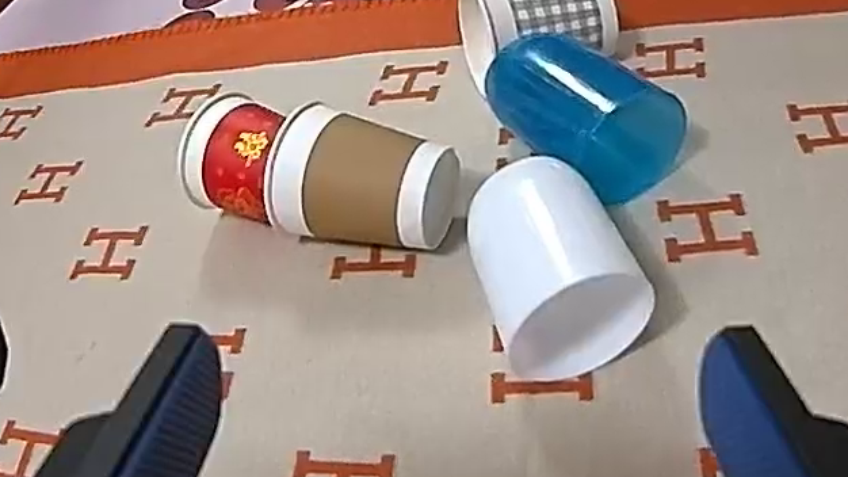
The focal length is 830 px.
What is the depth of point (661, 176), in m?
0.44
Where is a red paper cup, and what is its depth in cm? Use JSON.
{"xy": [230, 156], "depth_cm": 43.0}
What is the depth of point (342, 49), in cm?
60.4
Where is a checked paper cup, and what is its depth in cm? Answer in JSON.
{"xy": [535, 16], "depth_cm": 48.7}
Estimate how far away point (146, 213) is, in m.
0.49
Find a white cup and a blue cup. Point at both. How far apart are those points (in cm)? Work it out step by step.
White cup: at (556, 267), depth ≈ 32.7 cm
Blue cup: at (587, 115), depth ≈ 40.2 cm
Offset in the image plane ≈ 6.5 cm
Depth offset = 40.2 − 32.7 = 7.5 cm
Straight-line distance = √(offset in the image plane² + depth offset²) = √(6.5² + 7.5²) = 9.9 cm
